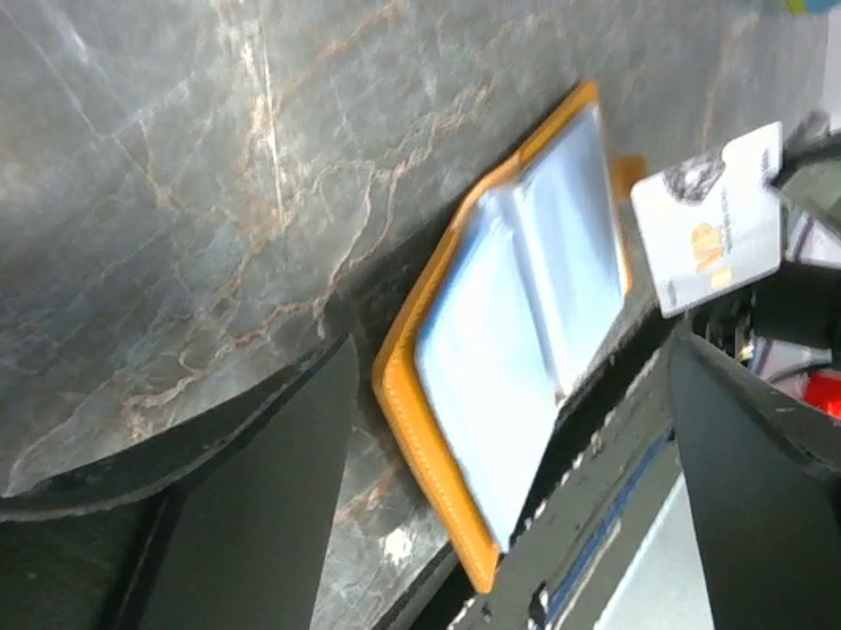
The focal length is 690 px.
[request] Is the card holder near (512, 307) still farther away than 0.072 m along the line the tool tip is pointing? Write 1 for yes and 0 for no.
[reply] 0
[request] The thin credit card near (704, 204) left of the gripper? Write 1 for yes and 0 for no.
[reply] 0
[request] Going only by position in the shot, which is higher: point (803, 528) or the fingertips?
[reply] the fingertips
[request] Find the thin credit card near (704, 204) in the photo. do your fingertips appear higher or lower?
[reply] lower
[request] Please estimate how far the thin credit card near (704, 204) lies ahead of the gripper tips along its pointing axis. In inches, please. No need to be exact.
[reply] 4
